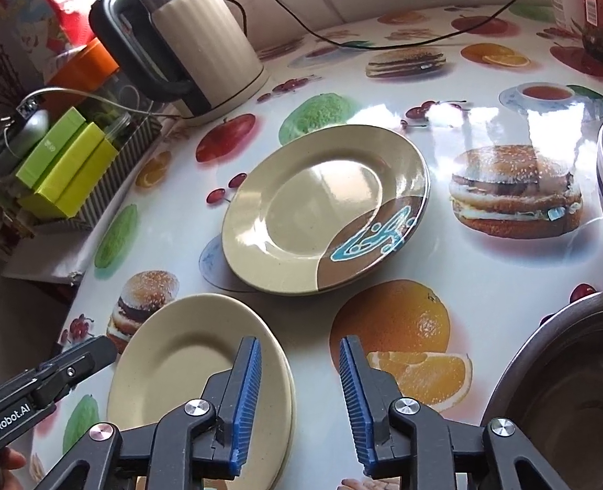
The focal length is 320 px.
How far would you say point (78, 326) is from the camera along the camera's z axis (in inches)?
11.56

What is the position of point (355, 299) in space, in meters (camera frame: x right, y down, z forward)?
(0.031, 0.031, 0.181)

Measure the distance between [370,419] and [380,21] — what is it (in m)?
0.549

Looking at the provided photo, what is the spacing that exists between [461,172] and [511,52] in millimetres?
220

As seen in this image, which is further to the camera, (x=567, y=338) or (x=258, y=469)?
(x=258, y=469)

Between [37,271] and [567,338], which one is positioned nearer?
[567,338]

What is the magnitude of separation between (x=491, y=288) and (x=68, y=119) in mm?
590

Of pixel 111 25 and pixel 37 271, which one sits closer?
pixel 111 25

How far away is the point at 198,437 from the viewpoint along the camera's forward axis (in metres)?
0.067

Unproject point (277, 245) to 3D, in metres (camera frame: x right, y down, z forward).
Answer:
(-0.016, 0.000, 0.217)

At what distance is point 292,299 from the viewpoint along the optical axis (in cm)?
19.8

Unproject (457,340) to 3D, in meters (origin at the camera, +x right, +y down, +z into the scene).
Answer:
(0.079, 0.047, 0.143)

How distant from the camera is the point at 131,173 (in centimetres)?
47.0

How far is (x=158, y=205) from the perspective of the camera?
341 millimetres

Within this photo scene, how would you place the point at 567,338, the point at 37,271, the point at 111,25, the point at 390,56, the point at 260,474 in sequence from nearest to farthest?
the point at 567,338, the point at 260,474, the point at 111,25, the point at 390,56, the point at 37,271

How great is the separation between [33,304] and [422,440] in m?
1.194

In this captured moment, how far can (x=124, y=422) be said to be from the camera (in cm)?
17.5

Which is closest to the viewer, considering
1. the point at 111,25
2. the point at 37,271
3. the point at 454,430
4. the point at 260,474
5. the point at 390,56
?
the point at 454,430

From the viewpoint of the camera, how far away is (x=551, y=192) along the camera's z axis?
0.160 metres

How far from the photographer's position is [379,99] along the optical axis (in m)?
0.284

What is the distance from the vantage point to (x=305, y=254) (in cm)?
20.1

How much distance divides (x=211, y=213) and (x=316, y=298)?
145mm

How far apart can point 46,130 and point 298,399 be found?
586 mm
